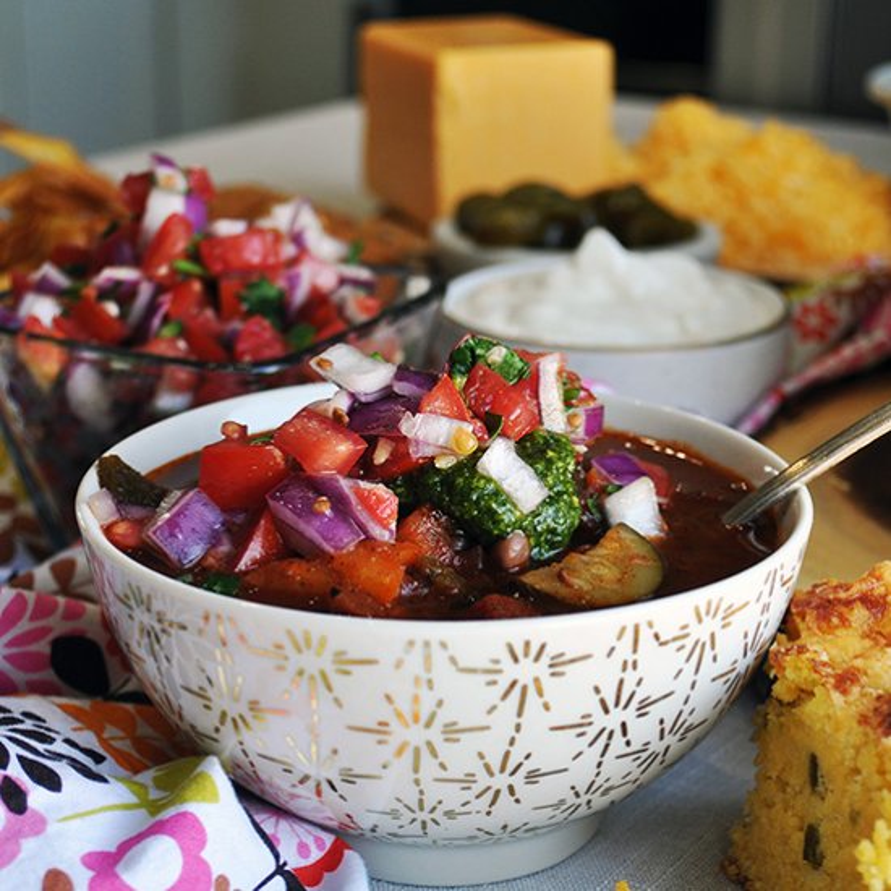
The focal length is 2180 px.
* **the orange cheese maximum length:** 94 mm
* **real distance the chopped red onion at (310, 519) to the diced tomato at (319, 443):** 17 mm
* **spatial distance the shallow white dish at (640, 365) to the orange cheese at (480, 109):** 284 mm
* **the orange cheese measured width:** 66 mm
* **est. length of the shallow white dish at (640, 365):** 91 mm
* **the diced tomato at (319, 443) z distance from camera:** 395 mm
* **the shallow white dish at (640, 365) or the chopped red onion at (310, 519) nearer camera:** The chopped red onion
